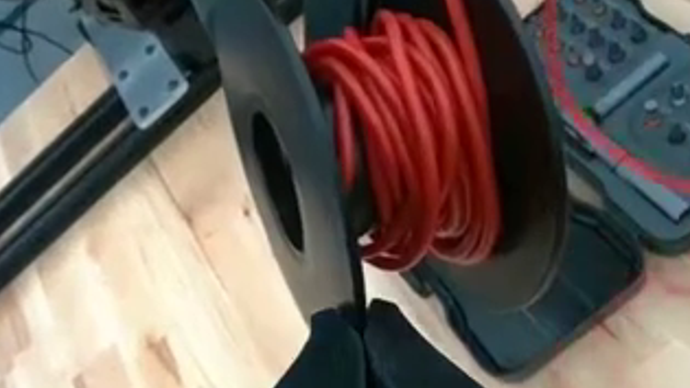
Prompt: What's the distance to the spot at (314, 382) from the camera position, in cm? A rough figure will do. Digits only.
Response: 8

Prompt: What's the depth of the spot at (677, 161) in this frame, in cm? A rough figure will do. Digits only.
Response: 34

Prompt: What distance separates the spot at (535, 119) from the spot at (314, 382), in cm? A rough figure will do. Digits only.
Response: 6

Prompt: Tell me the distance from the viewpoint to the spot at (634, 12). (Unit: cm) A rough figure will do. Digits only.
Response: 39

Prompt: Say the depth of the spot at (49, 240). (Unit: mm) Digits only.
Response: 548

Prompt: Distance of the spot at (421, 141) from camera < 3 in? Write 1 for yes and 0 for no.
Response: 0

